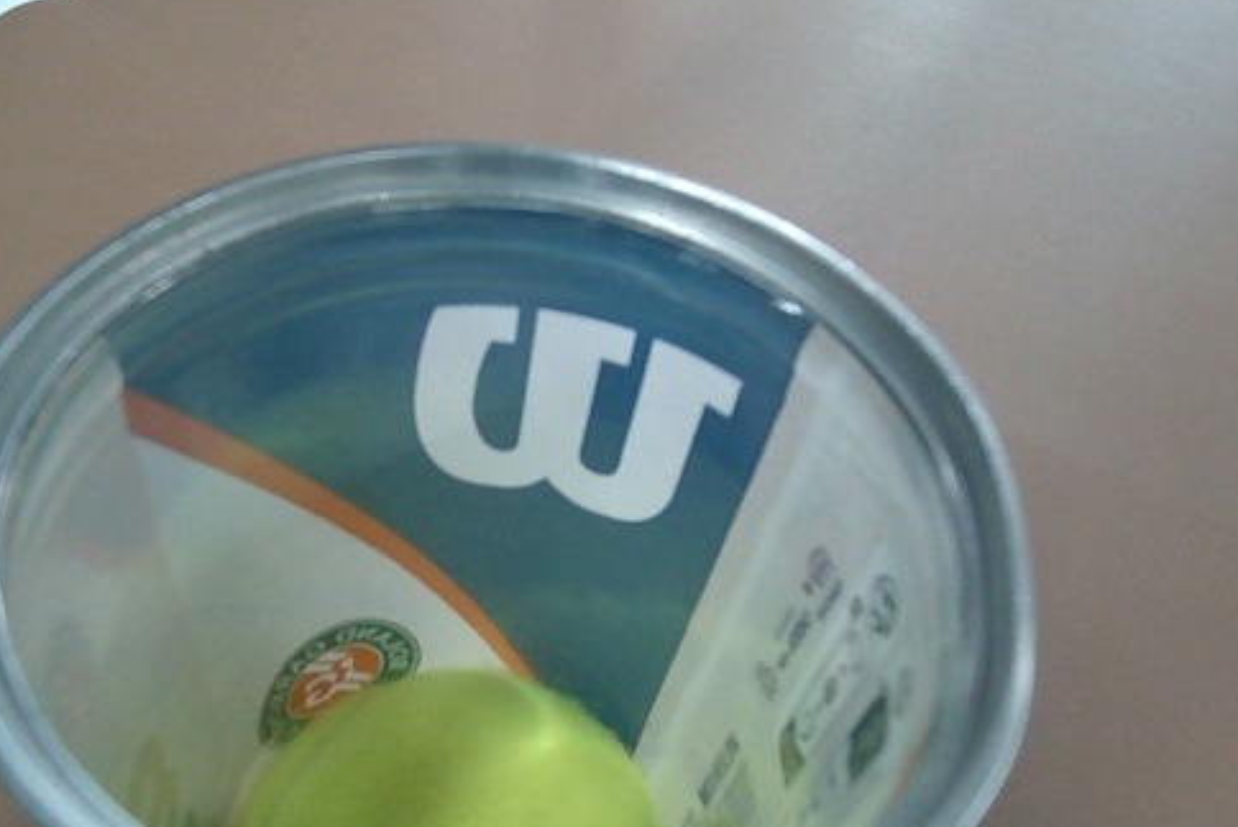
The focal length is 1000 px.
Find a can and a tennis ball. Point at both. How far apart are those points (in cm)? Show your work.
Can: pixel (384, 413), depth ~ 15.4 cm
Tennis ball: pixel (454, 805), depth ~ 16.4 cm
Gap in the image plane ~ 6.5 cm
Depth gap = 16.4 - 15.4 = 1.0 cm
Total distance = sqrt(gap in the image plane**2 + depth gap**2) = sqrt(6.5**2 + 1.0**2) = 6.6 cm
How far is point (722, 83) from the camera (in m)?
0.526
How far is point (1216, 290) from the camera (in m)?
0.448
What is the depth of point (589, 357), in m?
0.147
